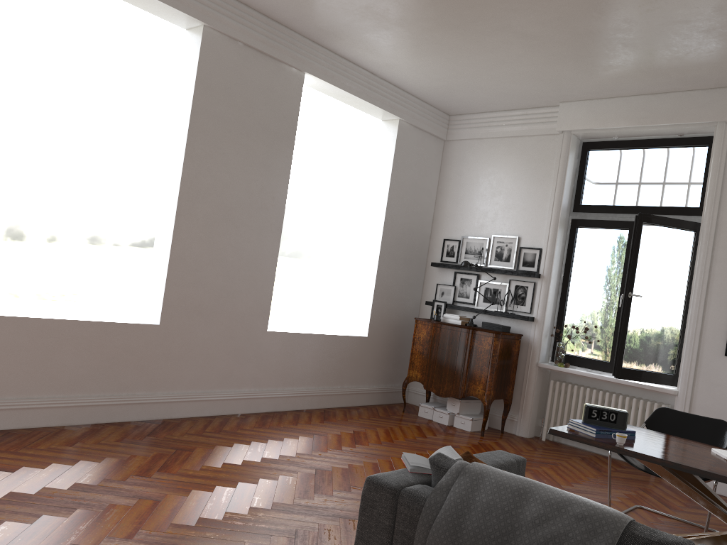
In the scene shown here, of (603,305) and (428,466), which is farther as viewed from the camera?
(603,305)

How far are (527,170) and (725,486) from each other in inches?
160

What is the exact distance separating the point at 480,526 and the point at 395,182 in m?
5.99

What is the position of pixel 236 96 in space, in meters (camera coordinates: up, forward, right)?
(1.84, 6.10, -1.23)

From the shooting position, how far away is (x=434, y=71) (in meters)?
7.04

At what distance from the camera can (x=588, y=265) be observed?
7.47m

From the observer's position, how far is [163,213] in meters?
5.89

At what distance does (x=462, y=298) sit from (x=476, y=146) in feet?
6.64

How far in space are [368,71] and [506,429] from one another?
4580 millimetres

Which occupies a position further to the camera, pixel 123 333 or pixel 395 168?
pixel 395 168

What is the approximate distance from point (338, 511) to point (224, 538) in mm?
909

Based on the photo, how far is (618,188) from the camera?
7333mm

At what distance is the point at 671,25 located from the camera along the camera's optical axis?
5201 mm

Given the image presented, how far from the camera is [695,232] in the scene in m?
6.66

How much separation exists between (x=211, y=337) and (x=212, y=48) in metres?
2.74

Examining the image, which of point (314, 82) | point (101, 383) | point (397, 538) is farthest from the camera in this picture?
point (314, 82)

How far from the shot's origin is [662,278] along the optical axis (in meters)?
6.63

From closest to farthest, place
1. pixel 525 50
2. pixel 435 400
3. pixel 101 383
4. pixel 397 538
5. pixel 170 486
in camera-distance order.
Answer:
pixel 397 538, pixel 170 486, pixel 101 383, pixel 525 50, pixel 435 400

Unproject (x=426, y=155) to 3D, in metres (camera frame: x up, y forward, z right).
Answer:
(1.76, 8.42, 0.84)

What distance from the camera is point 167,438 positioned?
5.27 metres

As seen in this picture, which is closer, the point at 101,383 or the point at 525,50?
the point at 101,383

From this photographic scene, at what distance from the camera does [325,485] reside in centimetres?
464

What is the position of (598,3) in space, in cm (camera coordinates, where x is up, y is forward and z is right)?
(225, 502, 188)
